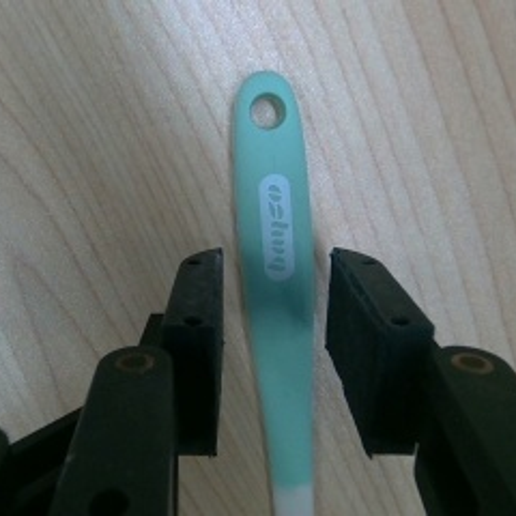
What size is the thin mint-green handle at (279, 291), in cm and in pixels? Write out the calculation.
Physical span ≈ 10.8 cm
Endpoints: (262, 74), (296, 487)
Span in the image = √((296 − 262)² + (487 − 74)²) = 414 px
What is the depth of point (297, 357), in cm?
11.9
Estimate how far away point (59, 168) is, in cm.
10.9
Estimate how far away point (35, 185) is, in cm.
11.0
